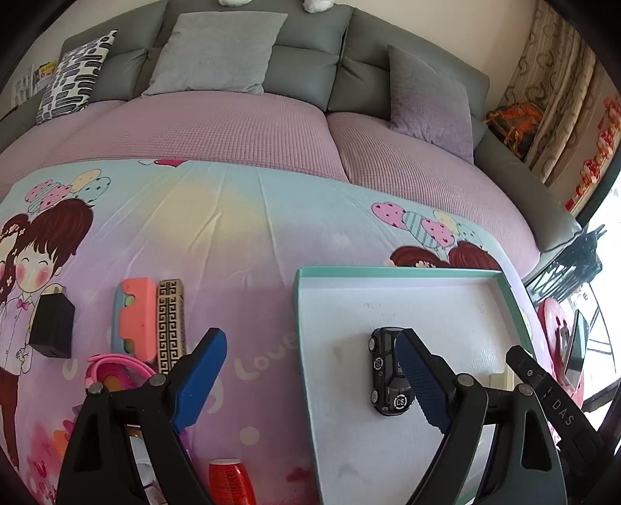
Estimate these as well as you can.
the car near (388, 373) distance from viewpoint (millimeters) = 155
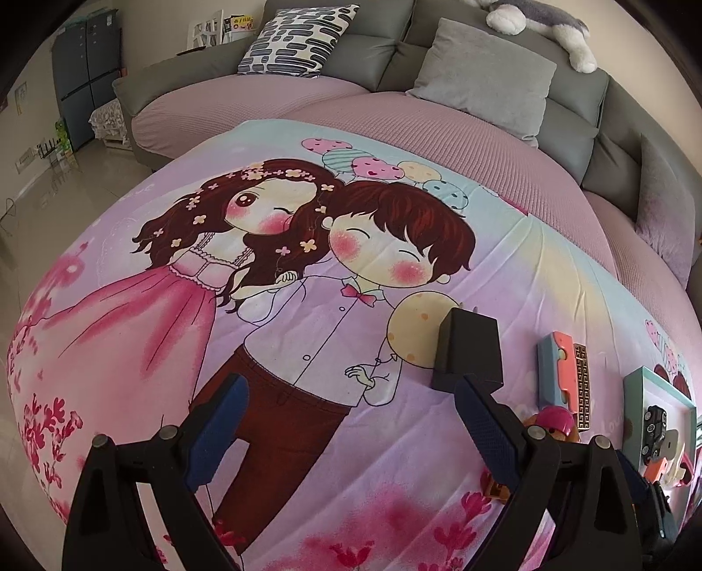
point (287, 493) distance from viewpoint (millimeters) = 118
